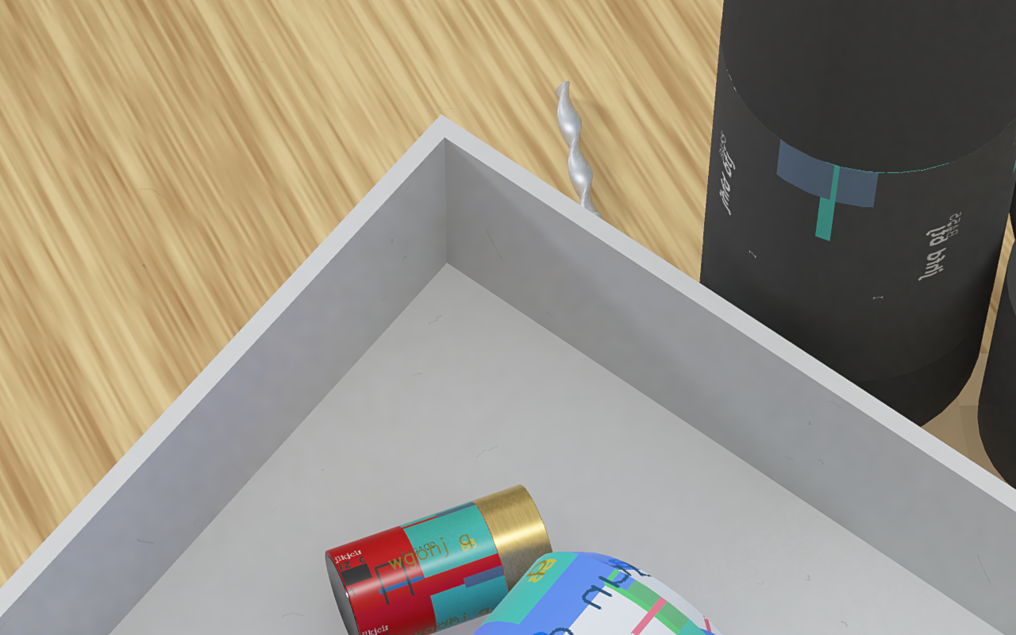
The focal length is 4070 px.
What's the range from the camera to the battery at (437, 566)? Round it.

1.2 m

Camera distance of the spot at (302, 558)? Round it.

1.2 m

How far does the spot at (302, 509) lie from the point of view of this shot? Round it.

1.2 m

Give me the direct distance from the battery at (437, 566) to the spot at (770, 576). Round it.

0.1 m

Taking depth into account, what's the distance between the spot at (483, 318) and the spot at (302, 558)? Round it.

0.1 m

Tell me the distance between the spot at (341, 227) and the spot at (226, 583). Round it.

0.1 m

